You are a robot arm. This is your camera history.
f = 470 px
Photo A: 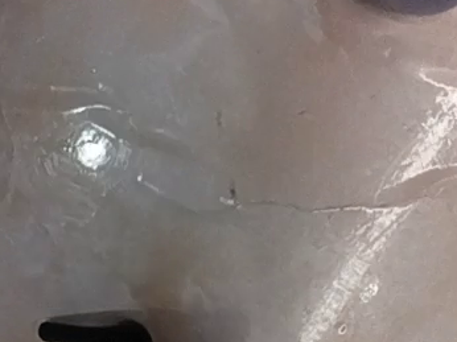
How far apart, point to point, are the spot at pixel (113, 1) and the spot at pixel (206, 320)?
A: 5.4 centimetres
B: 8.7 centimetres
B
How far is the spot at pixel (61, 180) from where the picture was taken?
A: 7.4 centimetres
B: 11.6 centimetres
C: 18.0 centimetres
B
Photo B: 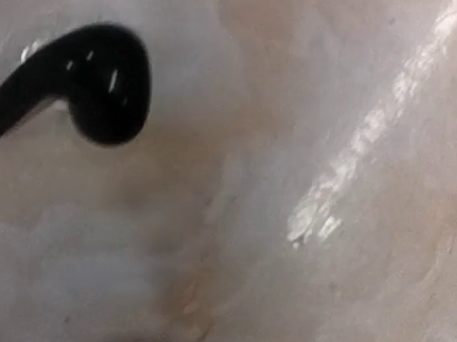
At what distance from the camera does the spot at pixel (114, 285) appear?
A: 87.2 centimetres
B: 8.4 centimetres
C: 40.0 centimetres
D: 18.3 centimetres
B
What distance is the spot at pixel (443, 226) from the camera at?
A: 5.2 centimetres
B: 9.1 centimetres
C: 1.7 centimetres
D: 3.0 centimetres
B
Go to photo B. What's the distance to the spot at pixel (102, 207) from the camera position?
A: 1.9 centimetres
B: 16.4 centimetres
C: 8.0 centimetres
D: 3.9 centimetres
C
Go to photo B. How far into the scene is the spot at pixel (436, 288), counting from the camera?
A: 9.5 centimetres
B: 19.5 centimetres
A
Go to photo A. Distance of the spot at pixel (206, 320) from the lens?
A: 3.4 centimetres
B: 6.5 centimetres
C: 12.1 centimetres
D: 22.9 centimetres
C
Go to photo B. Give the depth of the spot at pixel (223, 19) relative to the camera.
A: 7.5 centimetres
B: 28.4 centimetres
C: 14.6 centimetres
A
